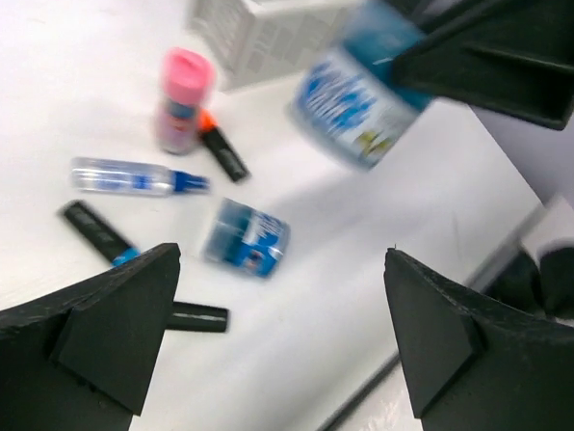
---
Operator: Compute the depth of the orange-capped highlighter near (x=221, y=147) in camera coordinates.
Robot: About 0.446 m
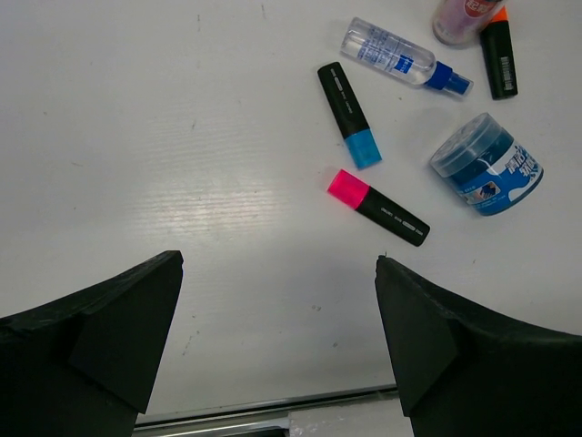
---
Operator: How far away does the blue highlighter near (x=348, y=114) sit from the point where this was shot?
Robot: About 0.337 m
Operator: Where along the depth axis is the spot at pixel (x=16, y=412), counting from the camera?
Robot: About 0.065 m
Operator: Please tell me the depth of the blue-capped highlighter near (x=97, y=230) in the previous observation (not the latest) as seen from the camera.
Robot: About 0.361 m
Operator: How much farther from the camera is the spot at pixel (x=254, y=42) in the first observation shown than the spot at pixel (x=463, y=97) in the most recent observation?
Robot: 0.076 m
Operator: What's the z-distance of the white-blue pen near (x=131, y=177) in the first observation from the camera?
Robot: About 0.379 m
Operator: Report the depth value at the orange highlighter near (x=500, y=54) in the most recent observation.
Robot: About 0.347 m
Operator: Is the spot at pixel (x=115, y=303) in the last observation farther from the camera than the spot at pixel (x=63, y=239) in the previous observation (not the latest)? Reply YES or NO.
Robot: NO
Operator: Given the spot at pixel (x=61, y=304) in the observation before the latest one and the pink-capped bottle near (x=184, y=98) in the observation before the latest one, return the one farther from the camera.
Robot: The pink-capped bottle near (x=184, y=98) in the observation before the latest one
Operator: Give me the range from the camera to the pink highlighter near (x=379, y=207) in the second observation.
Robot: About 0.336 m
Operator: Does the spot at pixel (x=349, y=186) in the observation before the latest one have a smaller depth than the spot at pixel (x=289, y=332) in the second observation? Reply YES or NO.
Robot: NO
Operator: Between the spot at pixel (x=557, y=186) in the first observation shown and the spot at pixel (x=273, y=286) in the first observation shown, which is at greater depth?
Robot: The spot at pixel (x=557, y=186) in the first observation shown
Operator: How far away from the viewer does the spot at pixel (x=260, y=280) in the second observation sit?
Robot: About 0.344 m
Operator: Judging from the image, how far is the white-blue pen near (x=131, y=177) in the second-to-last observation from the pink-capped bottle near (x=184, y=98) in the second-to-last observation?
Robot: About 0.097 m
